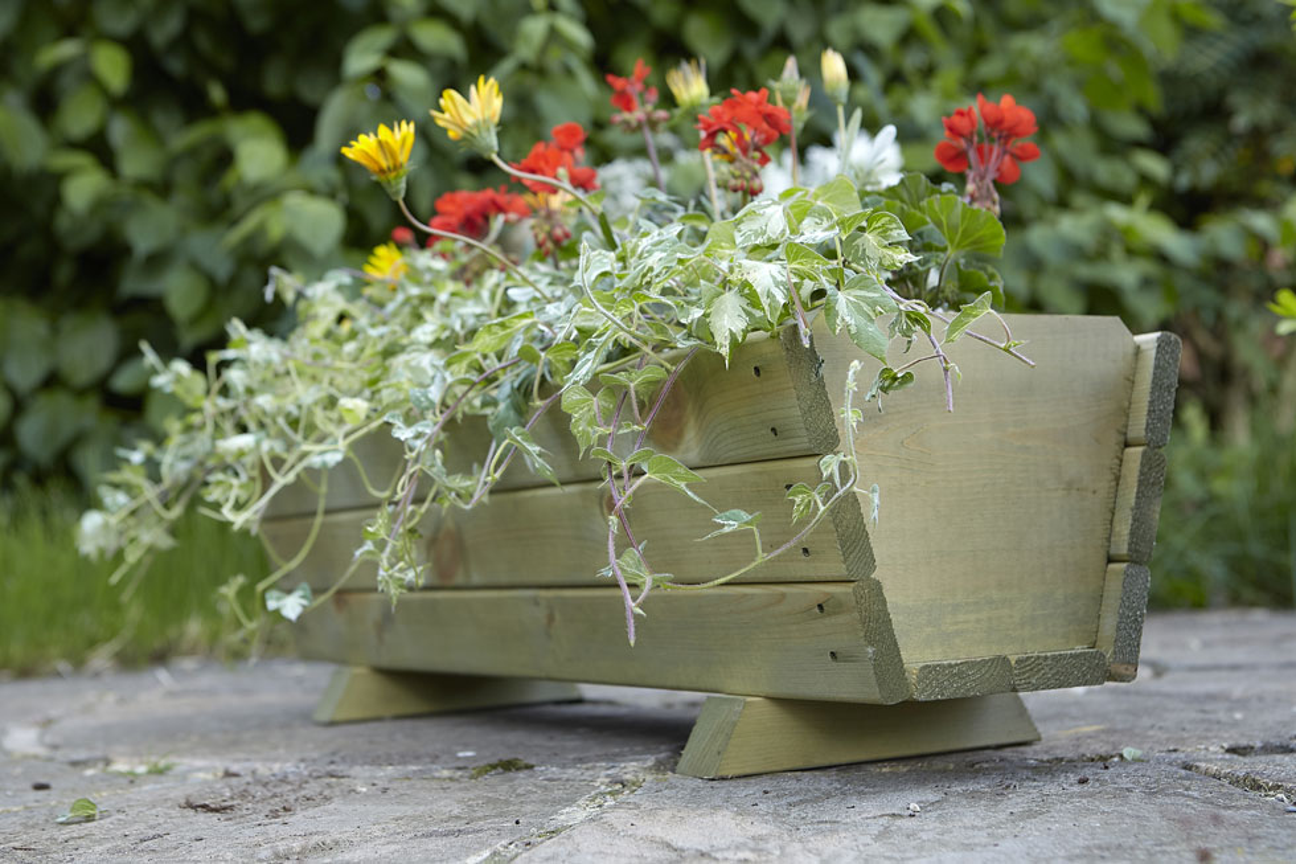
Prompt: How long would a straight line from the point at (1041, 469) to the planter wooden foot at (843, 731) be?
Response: It comes to 23.9 centimeters.

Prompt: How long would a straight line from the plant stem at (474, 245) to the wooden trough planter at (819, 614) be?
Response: It comes to 35.8 centimeters.

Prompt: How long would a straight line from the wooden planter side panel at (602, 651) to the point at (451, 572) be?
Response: It comes to 21.3 centimeters.

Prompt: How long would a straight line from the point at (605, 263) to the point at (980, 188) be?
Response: It comes to 30.2 centimeters.

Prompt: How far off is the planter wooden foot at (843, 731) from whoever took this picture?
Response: That's 146.9 centimeters.

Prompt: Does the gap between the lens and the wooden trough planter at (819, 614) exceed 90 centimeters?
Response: Yes

